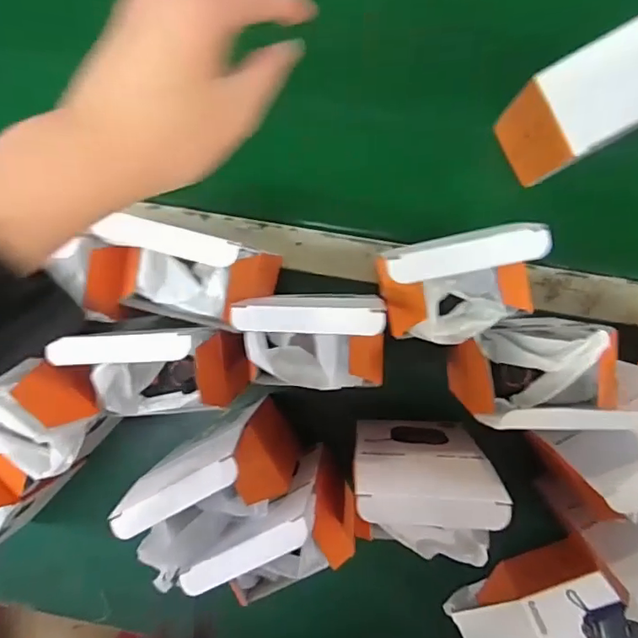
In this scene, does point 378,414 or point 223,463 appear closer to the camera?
point 223,463

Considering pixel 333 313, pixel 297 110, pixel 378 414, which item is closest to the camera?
pixel 333 313

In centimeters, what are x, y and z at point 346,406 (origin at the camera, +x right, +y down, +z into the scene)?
(2.7, 8.7, 51.9)

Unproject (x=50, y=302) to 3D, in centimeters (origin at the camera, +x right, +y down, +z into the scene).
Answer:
(-11.8, -0.7, 23.0)

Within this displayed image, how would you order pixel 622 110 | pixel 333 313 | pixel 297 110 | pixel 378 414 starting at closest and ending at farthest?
pixel 333 313 < pixel 622 110 < pixel 378 414 < pixel 297 110

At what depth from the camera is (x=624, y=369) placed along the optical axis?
0.411 m

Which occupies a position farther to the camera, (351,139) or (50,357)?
(351,139)

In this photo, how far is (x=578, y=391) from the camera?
397 millimetres

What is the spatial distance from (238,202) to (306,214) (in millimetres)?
76

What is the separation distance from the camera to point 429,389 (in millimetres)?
514

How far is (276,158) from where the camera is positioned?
584 mm

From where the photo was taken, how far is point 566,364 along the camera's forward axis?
0.355 meters

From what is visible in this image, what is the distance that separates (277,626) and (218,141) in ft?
1.635

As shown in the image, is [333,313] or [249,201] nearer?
[333,313]

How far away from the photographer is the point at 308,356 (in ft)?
1.183

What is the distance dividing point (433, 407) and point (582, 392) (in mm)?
148

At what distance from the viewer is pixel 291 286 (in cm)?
50.5

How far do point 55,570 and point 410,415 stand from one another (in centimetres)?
39.9

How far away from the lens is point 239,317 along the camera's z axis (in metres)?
0.328

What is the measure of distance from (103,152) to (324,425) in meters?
0.367

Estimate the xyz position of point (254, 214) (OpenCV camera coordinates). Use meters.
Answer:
(-0.071, -0.115, 0.587)

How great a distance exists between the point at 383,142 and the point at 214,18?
0.383 m

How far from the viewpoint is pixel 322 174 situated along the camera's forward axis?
592 millimetres
